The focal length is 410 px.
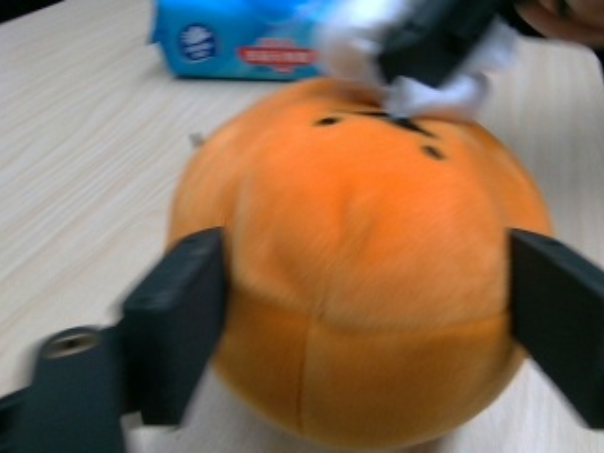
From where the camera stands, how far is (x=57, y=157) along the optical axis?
0.274 meters

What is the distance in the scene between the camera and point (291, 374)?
8.0cm

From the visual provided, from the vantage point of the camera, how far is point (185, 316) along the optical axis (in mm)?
67

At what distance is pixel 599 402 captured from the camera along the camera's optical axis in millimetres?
63

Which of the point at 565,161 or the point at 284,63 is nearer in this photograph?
the point at 565,161

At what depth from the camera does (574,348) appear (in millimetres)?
66

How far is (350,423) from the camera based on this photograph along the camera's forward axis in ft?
0.262

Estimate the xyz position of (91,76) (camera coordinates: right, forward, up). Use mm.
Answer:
(-178, 359, 128)

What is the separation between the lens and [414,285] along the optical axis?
7.3 centimetres

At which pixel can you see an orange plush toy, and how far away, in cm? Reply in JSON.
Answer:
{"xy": [363, 265], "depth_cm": 7.4}

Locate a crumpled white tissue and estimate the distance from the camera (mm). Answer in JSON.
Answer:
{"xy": [353, 42], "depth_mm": 105}

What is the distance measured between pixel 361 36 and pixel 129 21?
0.441m

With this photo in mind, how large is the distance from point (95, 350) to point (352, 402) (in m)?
0.046

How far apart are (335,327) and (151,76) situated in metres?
0.342

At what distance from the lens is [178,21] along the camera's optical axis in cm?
31.1

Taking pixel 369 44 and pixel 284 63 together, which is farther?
pixel 284 63

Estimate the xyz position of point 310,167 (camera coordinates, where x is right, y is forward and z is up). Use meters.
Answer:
(0.002, 0.082, 0.012)

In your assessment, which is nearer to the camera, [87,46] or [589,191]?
[589,191]

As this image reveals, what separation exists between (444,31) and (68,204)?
0.220 meters
